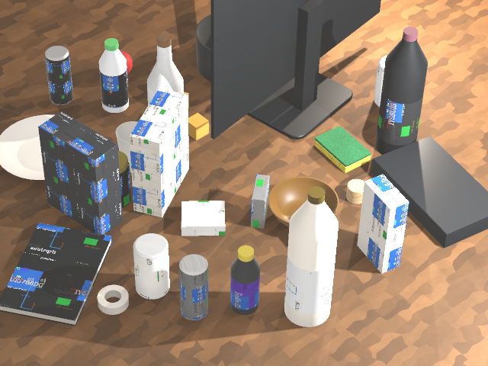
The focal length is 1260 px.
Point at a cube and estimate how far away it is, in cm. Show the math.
Position in the image: (197, 126)
Endpoints: (198, 113), (198, 139)
Span in pixels = 139 − 113 = 26 px
True span ≈ 5.6 cm
Depth = focal length × true span / span in pixels = 1260 × 5.6 / 26 = 271.4 cm
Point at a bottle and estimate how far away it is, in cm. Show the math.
Position in the image: (310, 261)
Endpoints: (287, 255), (335, 258)
Span in pixels = √((335 − 287)² + (258 − 255)²) = 48 px
True span ≈ 8.7 cm
Depth = focal length × true span / span in pixels = 1260 × 8.7 / 48 = 228.4 cm
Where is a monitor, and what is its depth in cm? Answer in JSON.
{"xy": [276, 56], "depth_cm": 267.5}
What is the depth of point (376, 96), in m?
2.845
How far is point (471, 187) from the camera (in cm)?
261.0
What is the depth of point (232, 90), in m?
2.597
